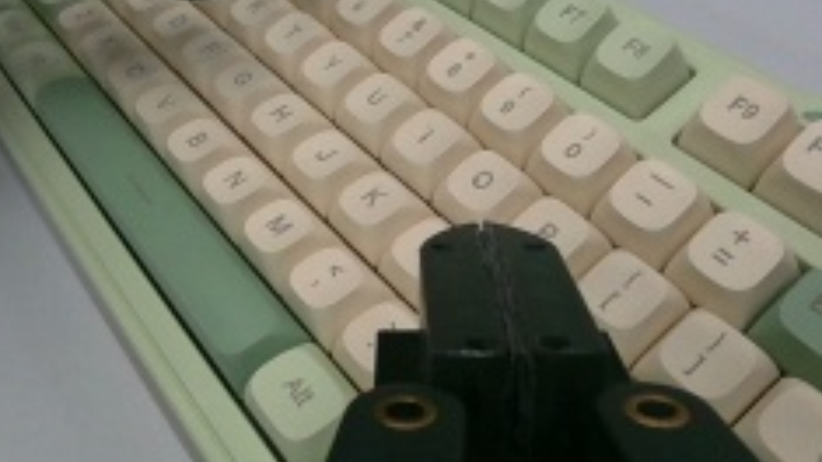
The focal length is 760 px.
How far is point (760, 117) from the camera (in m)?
0.149
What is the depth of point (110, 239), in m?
0.177
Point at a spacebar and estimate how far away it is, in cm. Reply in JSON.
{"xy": [239, 320], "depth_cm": 15.2}
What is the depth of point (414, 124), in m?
0.173
